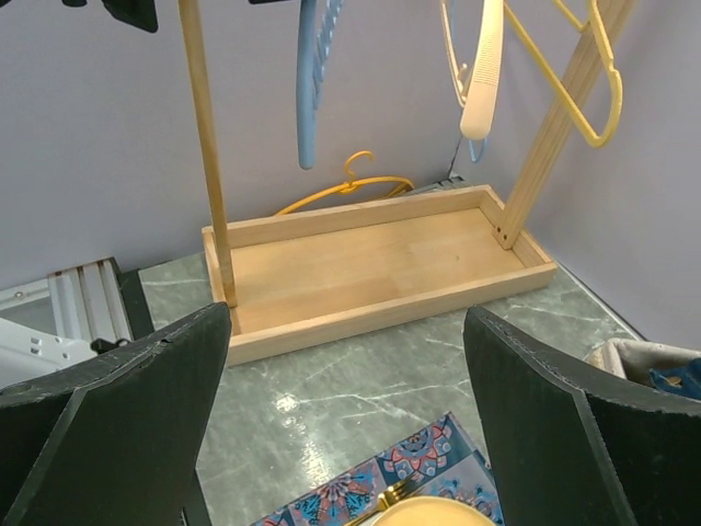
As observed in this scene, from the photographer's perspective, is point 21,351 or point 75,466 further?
point 21,351

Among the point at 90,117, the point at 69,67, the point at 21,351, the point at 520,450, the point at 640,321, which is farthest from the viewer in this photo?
the point at 640,321

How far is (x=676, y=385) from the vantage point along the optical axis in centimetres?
45.1

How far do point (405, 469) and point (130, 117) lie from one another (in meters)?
0.58

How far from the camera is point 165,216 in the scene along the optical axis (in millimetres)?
701

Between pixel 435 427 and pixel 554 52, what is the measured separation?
24.00 inches

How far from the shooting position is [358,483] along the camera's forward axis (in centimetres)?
51.7

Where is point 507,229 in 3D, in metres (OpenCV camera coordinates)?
(0.281, -0.059, 0.812)

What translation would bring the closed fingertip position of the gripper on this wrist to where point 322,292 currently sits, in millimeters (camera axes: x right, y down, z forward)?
(-54, 32, 561)

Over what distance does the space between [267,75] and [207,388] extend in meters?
0.59

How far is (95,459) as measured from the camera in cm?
7.6

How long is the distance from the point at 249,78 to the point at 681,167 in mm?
632

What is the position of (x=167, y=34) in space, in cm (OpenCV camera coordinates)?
(-23.5, -27.8, 52.3)

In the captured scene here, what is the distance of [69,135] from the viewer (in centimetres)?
54.6

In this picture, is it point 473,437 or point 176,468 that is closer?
point 176,468

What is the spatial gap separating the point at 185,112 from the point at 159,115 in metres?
0.04

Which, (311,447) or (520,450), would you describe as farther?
(311,447)

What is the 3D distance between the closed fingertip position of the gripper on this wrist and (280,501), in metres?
0.45

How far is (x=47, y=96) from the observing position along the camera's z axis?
0.51 meters

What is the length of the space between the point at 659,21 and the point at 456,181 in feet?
1.58

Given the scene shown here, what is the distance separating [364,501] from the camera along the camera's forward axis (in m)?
0.51

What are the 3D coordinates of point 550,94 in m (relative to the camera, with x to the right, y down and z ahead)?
(0.330, -0.286, 0.735)

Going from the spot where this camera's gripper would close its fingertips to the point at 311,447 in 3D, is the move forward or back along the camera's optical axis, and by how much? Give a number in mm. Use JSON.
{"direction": "forward", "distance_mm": 397}

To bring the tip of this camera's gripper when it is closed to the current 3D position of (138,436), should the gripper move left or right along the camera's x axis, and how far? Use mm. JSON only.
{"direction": "left", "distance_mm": 41}

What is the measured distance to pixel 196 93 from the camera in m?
0.41

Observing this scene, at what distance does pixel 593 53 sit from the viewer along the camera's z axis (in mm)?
576

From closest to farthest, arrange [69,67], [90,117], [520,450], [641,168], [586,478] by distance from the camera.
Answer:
1. [586,478]
2. [520,450]
3. [69,67]
4. [90,117]
5. [641,168]
